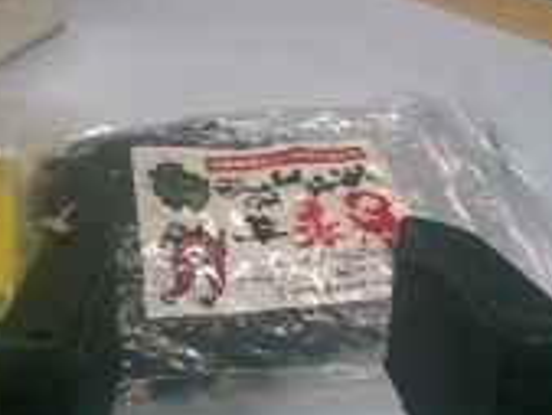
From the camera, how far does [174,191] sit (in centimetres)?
32.3

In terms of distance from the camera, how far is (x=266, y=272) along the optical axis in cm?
29.8

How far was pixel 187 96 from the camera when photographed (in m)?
0.419

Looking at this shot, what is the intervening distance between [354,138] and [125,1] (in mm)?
217

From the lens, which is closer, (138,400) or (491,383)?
(491,383)

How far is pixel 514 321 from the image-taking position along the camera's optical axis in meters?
0.075

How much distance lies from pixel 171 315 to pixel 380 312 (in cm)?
8.4

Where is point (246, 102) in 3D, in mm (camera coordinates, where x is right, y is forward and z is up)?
(-18, 416, 61)

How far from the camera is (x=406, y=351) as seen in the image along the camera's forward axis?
0.095m

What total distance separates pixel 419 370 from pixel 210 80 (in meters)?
0.358

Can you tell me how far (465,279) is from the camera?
85 millimetres

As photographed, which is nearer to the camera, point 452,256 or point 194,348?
point 452,256

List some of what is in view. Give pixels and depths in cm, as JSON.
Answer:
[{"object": "bag", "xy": [269, 236], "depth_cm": 31.1}]

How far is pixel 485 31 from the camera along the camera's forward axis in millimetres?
478

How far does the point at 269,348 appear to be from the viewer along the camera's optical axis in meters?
0.278

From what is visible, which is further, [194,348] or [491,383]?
[194,348]

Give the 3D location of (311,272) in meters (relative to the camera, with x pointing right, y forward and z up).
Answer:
(0.014, 0.301, -0.028)

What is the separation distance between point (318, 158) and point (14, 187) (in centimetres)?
15.1
